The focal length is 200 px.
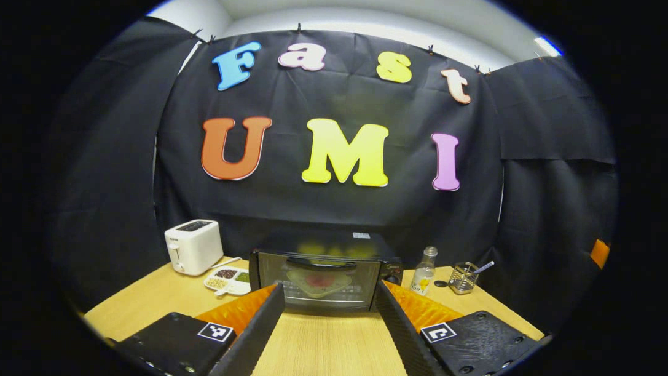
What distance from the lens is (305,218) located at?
70.6 centimetres

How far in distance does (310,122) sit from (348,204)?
386 millimetres

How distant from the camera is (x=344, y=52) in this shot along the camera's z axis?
0.737 m

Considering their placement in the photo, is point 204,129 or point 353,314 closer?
point 353,314

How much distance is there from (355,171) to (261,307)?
0.681 meters

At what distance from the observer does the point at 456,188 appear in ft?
2.461

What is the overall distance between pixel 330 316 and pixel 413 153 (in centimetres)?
71.2

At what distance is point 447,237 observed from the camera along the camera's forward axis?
0.754 m

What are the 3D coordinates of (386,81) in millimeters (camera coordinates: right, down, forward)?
(239, -557, 756)

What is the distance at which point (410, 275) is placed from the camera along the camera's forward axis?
1.987 feet

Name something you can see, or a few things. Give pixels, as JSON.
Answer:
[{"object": "table", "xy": [324, 357]}]

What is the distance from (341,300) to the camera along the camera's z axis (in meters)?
0.374

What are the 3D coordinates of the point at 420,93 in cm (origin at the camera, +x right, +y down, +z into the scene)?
(39.6, -50.0, 75.0)

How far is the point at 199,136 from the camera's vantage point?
0.656m

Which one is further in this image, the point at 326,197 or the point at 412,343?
the point at 326,197

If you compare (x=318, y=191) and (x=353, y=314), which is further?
(x=318, y=191)

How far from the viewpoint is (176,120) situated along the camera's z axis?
0.603 meters

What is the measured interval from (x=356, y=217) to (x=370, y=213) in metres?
0.055
